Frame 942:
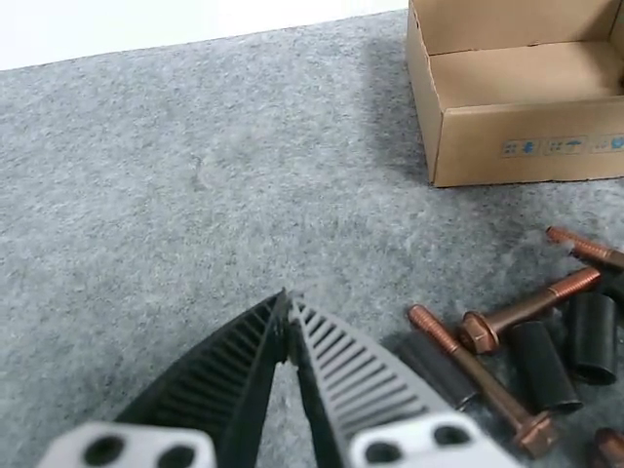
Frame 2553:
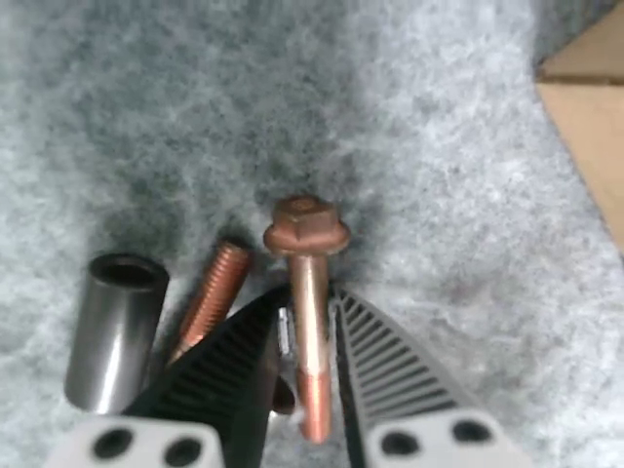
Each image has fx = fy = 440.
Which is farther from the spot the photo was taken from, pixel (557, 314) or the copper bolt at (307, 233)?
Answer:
Pixel (557, 314).
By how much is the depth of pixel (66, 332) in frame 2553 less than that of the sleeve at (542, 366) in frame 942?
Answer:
61 millimetres.
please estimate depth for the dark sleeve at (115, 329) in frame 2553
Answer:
100 millimetres.
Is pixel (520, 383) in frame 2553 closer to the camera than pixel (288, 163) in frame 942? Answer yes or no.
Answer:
Yes.
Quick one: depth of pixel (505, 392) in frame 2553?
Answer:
142 millimetres.
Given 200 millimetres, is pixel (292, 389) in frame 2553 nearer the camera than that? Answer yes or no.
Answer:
Yes.
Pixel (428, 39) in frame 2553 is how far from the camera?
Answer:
103 millimetres.
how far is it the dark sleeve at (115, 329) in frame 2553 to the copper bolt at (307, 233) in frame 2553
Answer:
49 millimetres.
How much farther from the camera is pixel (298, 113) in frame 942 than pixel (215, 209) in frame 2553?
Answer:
216 millimetres.
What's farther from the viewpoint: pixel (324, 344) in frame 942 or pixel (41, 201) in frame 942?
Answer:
Pixel (41, 201) in frame 942.
